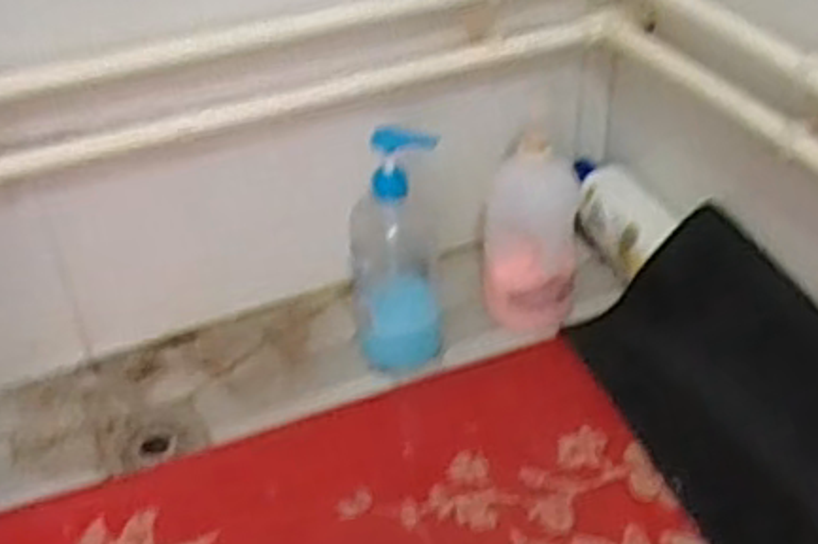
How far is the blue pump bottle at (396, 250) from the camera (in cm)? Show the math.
Edges: (393, 125), (399, 376)
Physical size: about 25.8 cm
Size in the image = sqrt((399 - 393)^2 + (376 - 125)^2) = 251 px
Focal length: about 1050 px
Depth = focal length * physical size / size in the image = 1050 * 25.8 / 251 = 107.9 cm
